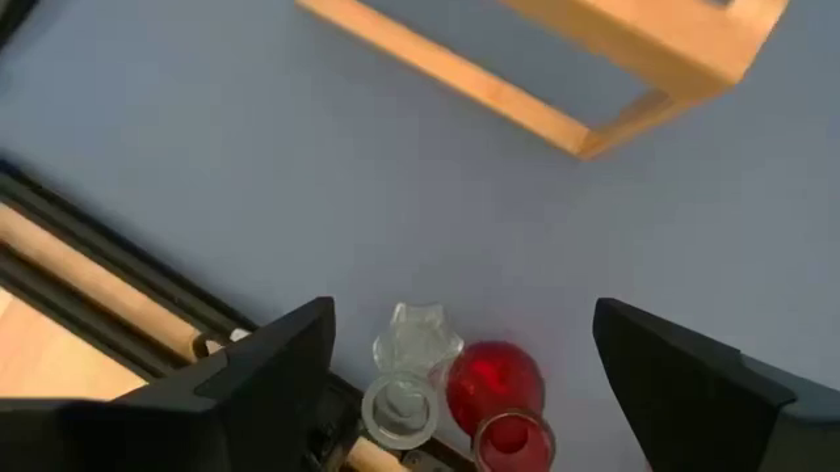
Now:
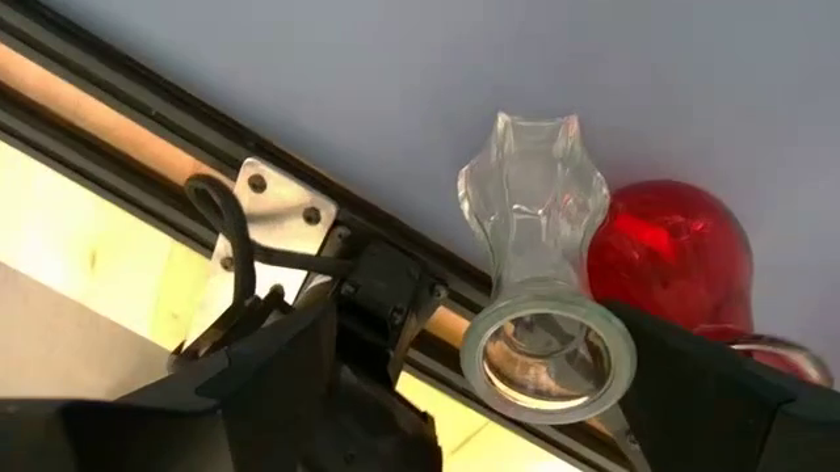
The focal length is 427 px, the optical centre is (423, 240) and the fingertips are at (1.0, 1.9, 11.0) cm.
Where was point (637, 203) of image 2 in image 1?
[483, 354]
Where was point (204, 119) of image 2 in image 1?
[209, 303]
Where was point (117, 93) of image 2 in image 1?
[150, 283]
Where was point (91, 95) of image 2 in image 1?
[130, 284]
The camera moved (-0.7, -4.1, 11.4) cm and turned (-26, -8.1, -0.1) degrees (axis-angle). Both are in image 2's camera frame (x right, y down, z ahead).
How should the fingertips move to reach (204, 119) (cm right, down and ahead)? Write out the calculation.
In image 1: (209, 303)
Lens distortion: small
Without the rotation = (209, 303) rotated by (26, 8.1, 0.1) degrees = (274, 106)
Disparity in x = 274 − 204 = 70 px
Pixels from centre = 274 − 423 = -149 px
Depth = (focal length × move right − pixels from centre × move ahead) ÷ disparity = (427 × (-0.7) − (-149) × 11.4) ÷ 70 = (-298.9 − (-1698.6)) ÷ 70 = 1399.7 ÷ 70 = 20.0 cm
Right of the camera = (x − centre x) × depth ÷ focal length = (204 − 423) × 20.0 ÷ 427 = -10.3 cm
Down from the camera = (y − centre y) × depth ÷ focal length = (119 − 240) × 20.0 ÷ 427 = -5.7 cm
From the fingertips = (right, down, depth) − fingertips = (-10.3, -5.7, 20.0) − (1.0, 1.9, 11.0) = (-11.3, -7.6, 9.0) cm
Between the fingers? no
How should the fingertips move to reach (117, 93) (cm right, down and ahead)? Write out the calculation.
In image 1: (150, 283)
Lens distortion: small
Without the rotation = (150, 283) rotated by (26, 8.1, 0.1) degrees = (216, 86)
Disparity in x = 216 − 117 = 99 px
Pixels from centre = 216 − 423 = -207 px
Depth = (focal length × move right − pixels from centre × move ahead) ÷ disparity = (427 × (-0.7) − (-207) × 11.4) ÷ 99 = (-298.9 − (-2359.8)) ÷ 99 = 2060.9 ÷ 99 = 20.8 cm
Right of the camera ≈ -15.2 cm
Down from the camera ≈ -7.3 cm
From the fingertips = (right, down, depth) − fingertips = (-15.2, -7.3, 20.8) − (1.0, 1.9, 11.0) = (-16.2, -9.2, 9.8) cm
Between the fingers? no
